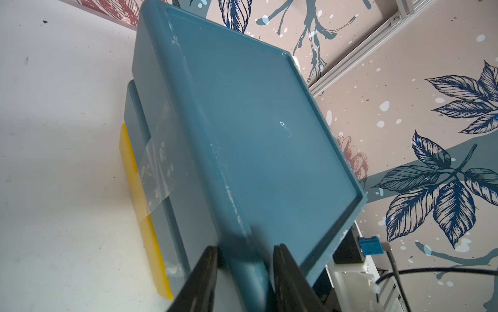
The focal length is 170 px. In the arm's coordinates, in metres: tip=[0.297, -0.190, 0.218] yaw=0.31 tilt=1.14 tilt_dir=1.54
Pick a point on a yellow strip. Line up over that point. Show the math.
Yellow strip: pixel (161, 282)
Where the gripper would land: (246, 251)
Error right in the image ≈ 0.005 m (as if seen from straight overhead; perspective puts the point's pixel left of the landing spot)
Error up in the image ≈ -0.020 m
Image right, in the arm's axes = (cos(yaw), sin(yaw)) = (cos(0.31), sin(0.31)) = (0.952, 0.305)
Image up, in the arm's axes = (-sin(yaw), cos(yaw)) = (-0.305, 0.952)
Move = error right · image right + error up · image up = 0.005 · (0.952, 0.305) + (-0.020) · (-0.305, 0.952) = (0.011, -0.018) m
New position = tip + move = (0.297, -0.190) + (0.011, -0.018) = (0.308, -0.208) m
Length of the move = √(0.011² + (-0.018)²) = 0.021 m
Lined up before moving (within 0.02 m)? 0.021 ≥ 0.02, so no
